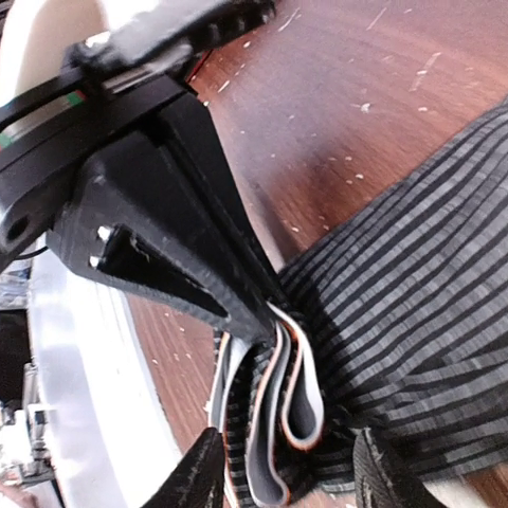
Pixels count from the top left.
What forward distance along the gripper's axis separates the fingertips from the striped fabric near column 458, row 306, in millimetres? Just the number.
15
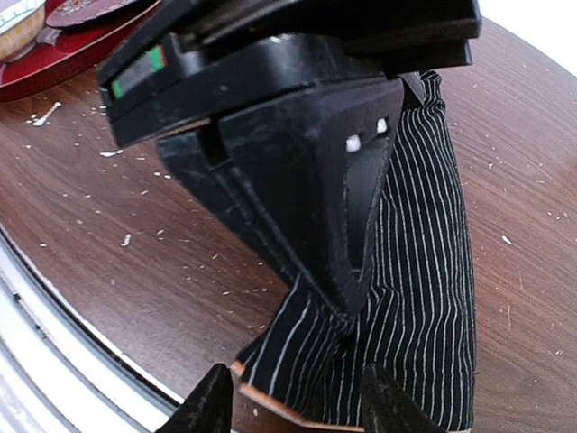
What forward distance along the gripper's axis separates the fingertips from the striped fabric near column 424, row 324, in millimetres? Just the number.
47
